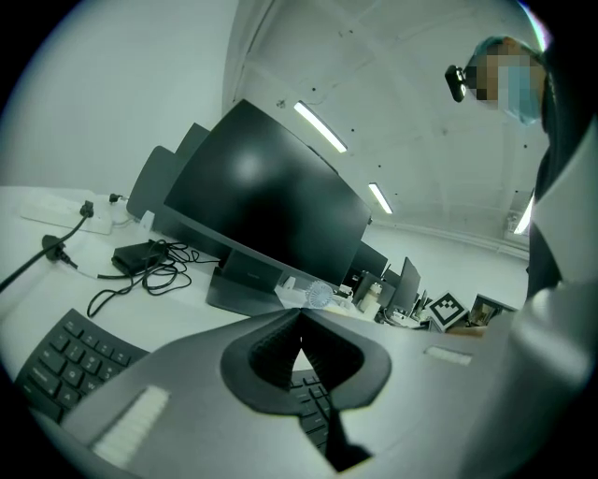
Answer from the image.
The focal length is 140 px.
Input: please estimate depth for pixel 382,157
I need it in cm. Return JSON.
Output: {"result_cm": 261.1}
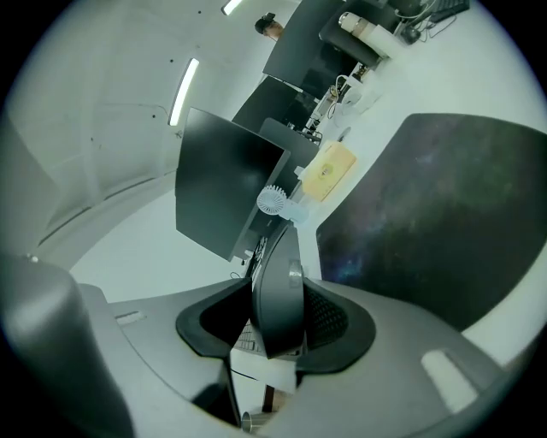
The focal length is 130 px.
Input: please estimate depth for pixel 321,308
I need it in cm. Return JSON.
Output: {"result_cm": 7.2}
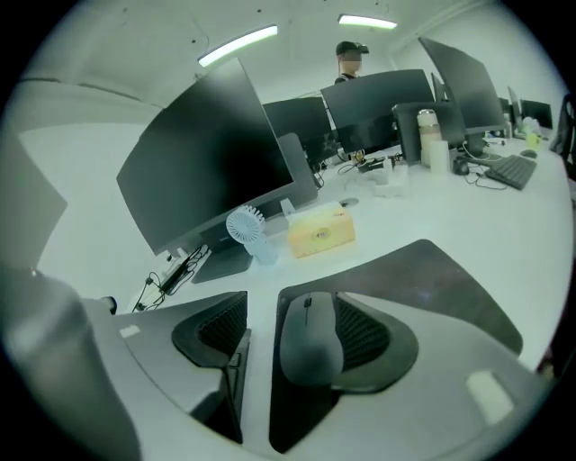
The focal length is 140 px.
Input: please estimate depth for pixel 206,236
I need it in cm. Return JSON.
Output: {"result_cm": 40.0}
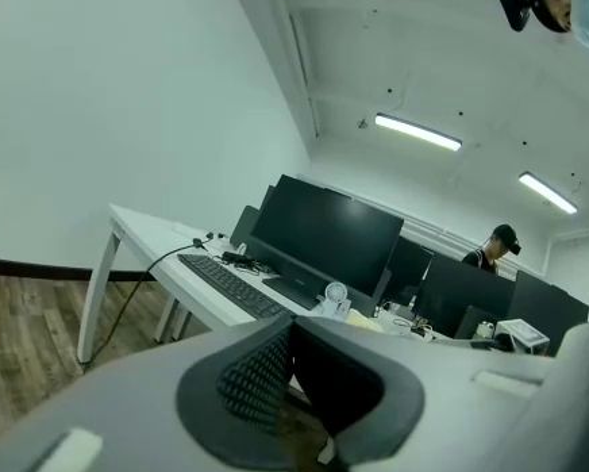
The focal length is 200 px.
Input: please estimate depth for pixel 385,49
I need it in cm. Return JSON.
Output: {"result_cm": 186.6}
